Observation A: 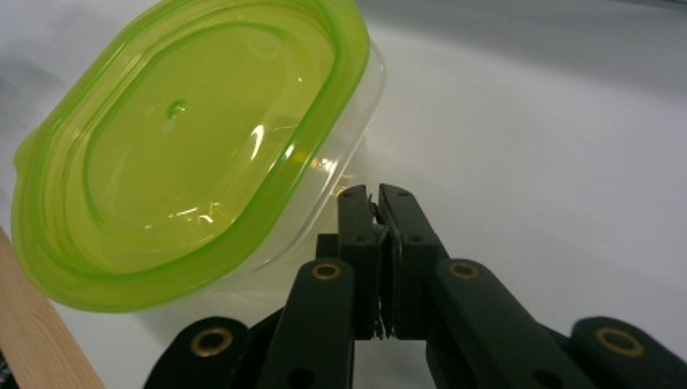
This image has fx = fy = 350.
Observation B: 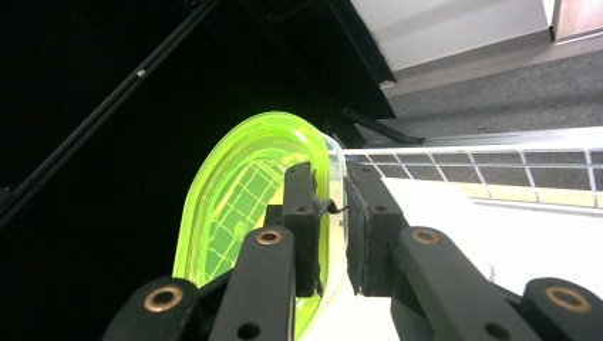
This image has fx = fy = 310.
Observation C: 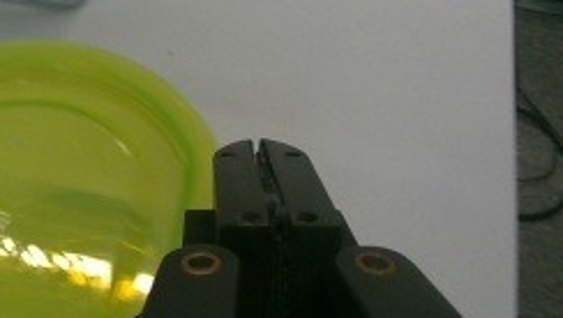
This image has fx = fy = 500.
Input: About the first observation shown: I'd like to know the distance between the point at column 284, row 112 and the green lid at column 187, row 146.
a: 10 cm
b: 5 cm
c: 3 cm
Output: b: 5 cm
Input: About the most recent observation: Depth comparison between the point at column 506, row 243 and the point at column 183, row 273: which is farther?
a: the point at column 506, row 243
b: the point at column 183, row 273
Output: a: the point at column 506, row 243
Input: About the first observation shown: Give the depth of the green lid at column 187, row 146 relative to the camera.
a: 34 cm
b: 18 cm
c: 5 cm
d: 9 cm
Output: b: 18 cm
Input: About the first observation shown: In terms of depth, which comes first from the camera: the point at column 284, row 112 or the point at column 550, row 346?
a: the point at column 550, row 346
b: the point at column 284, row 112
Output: a: the point at column 550, row 346
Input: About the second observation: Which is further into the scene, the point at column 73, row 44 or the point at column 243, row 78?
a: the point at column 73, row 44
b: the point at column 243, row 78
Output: b: the point at column 243, row 78
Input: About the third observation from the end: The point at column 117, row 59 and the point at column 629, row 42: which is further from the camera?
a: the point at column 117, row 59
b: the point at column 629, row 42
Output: a: the point at column 117, row 59
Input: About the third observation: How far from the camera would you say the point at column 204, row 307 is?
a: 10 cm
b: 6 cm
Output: b: 6 cm
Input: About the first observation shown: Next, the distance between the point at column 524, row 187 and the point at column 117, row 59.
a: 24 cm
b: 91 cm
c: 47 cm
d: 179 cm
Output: a: 24 cm
